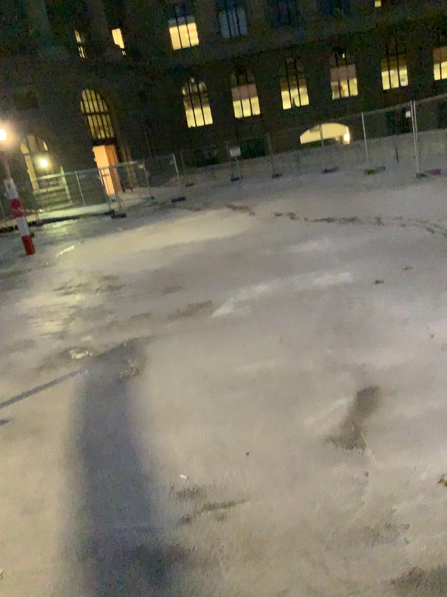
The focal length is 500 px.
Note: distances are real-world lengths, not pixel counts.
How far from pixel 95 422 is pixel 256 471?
132 cm

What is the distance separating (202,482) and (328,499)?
2.20ft

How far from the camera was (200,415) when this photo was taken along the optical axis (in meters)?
3.32

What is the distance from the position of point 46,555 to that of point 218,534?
0.84m

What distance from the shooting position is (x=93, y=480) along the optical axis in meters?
2.83

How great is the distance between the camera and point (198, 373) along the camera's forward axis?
3.98 m

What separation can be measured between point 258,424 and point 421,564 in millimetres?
1286

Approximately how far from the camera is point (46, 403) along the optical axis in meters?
3.88

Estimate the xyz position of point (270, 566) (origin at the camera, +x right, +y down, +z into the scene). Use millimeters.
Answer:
(202, 1162, 2102)

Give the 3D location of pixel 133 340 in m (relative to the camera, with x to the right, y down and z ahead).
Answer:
(-0.90, 0.49, 4.97)

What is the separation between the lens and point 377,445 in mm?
2672

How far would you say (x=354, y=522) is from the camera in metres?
2.22

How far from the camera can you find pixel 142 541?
235cm

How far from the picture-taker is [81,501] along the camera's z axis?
8.80 feet

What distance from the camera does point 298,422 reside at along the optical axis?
305cm

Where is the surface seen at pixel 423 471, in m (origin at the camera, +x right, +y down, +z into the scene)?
(0.98, 0.87, 2.42)
